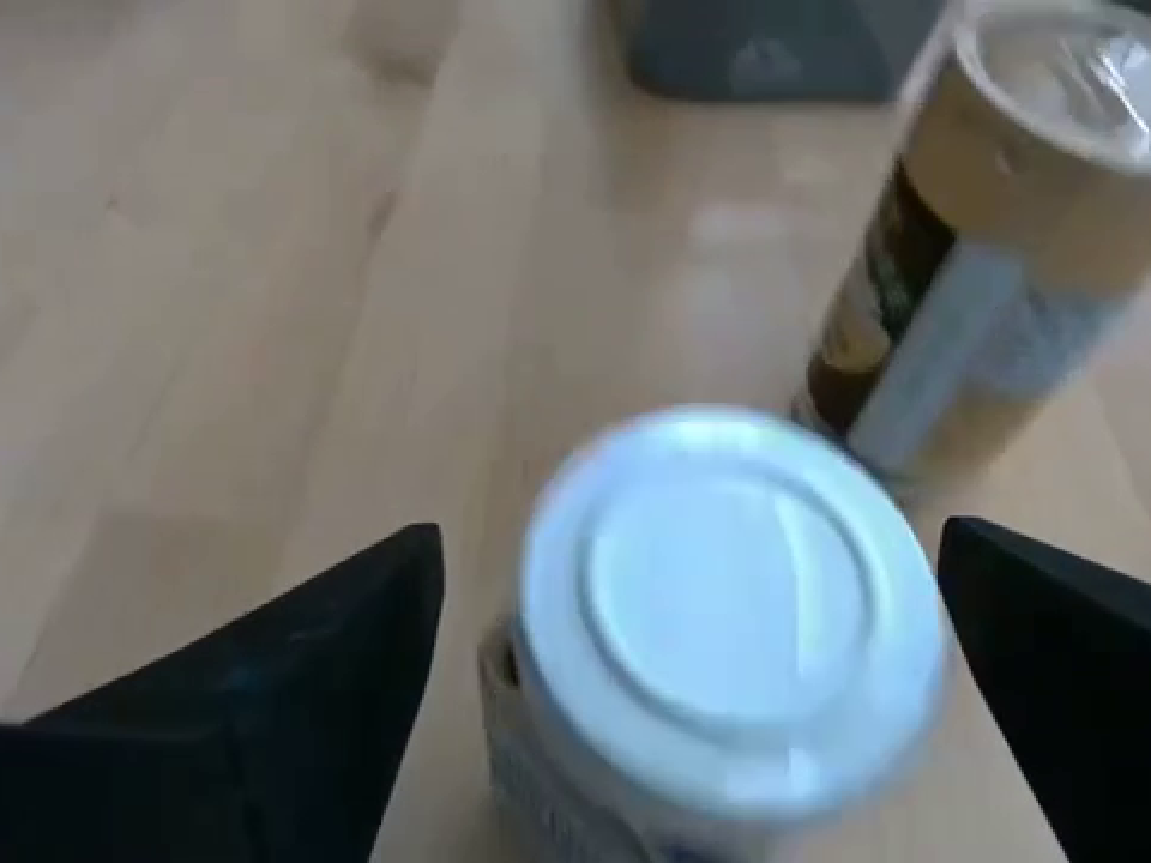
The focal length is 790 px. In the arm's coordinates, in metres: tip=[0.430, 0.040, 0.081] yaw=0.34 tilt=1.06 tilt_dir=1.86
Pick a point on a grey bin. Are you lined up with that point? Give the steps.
Grey bin: pixel (715, 49)
Spot straight below the gripper: (689, 566)
Offset right in the picture: about 0.032 m
Offset up in the picture: about 0.261 m
Picture right, in the arm's axes = (cos(yaw), sin(yaw)) = (cos(0.34), sin(0.34)) = (0.943, 0.333)
Picture up, in the arm's axes = (-sin(yaw), cos(yaw)) = (-0.333, 0.943)
Move = offset right * picture right + offset up * picture up = 0.032 * (0.943, 0.333) + 0.261 * (-0.333, 0.943) = (-0.057, 0.257) m
Target = tip + move = (0.430, 0.040) + (-0.057, 0.257) = (0.373, 0.297) m
Length of the move = sqrt((-0.057)^2 + 0.257^2) = 0.263 m
Lined up (within 0.02 m)? 0.263 >= 0.02, so no
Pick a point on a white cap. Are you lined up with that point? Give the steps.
White cap: pixel (732, 622)
Spot straight below the gripper: (689, 566)
Offset right in the picture: about 0.000 m
Offset up in the picture: about -0.019 m
Picture right, in the arm's axes = (cos(yaw), sin(yaw)) = (cos(0.34), sin(0.34)) = (0.943, 0.333)
Picture up, in the arm's axes = (-sin(yaw), cos(yaw)) = (-0.333, 0.943)
Move = offset right * picture right + offset up * picture up = 0.000 * (0.943, 0.333) + (-0.019) * (-0.333, 0.943) = (0.006, -0.018) m
Target = tip + move = (0.430, 0.040) + (0.006, -0.018) = (0.436, 0.022) m
Length of the move = sqrt(0.006^2 + (-0.018)^2) = 0.019 m
Lined up (within 0.02 m)? 0.019 < 0.02, so yes
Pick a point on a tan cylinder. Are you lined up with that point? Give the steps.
Tan cylinder: pixel (1087, 133)
Spot straight below the gripper: (689, 566)
Offset right in the picture: about 0.071 m
Offset up in the picture: about 0.075 m
Picture right, in the arm's axes = (cos(yaw), sin(yaw)) = (cos(0.34), sin(0.34)) = (0.943, 0.333)
Picture up, in the arm's axes = (-sin(yaw), cos(yaw)) = (-0.333, 0.943)
Move = offset right * picture right + offset up * picture up = 0.071 * (0.943, 0.333) + 0.075 * (-0.333, 0.943) = (0.042, 0.094) m
Target = tip + move = (0.430, 0.040) + (0.042, 0.094) = (0.472, 0.134) m
Length of the move = sqrt(0.042^2 + 0.094^2) = 0.103 m
Lined up (within 0.02 m)? 0.103 >= 0.02, so no
